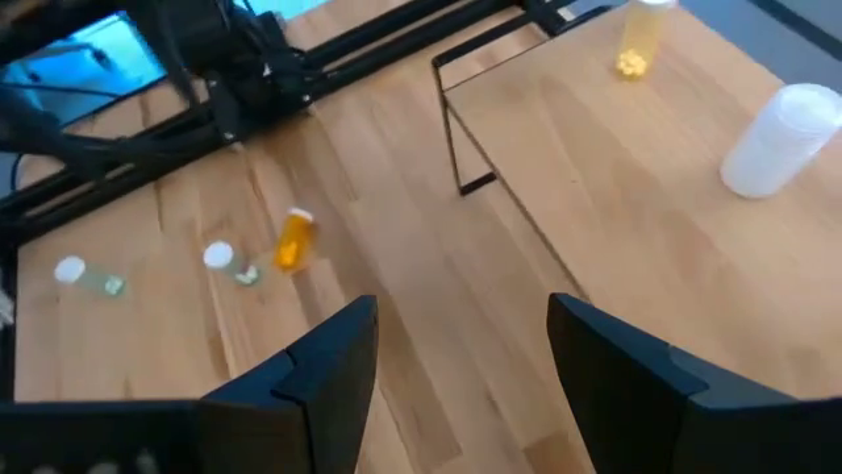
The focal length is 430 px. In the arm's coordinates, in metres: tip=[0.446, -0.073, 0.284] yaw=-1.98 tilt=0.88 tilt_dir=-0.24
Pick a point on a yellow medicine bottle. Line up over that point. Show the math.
Yellow medicine bottle: pixel (636, 38)
Where the gripper would land: (508, 423)
Gap right in the picture ≈ 0.109 m
Gap up in the picture ≈ 0.217 m
Picture right, in the arm's axes = (cos(yaw), sin(yaw)) = (cos(-1.98), sin(-1.98)) = (-0.398, -0.917)
Picture up, in the arm's axes = (-sin(yaw), cos(yaw)) = (0.917, -0.398)
Move = gap right × picture right + gap up × picture up = 0.109 × (-0.398, -0.917) + 0.217 × (0.917, -0.398) = (0.156, -0.186) m
New position = tip + move = (0.446, -0.073) + (0.156, -0.186) = (0.602, -0.259) m
Distance to move = √(0.156² + (-0.186)²) = 0.243 m
Already lined up (within 0.02 m)? 0.243 ≥ 0.02, so no
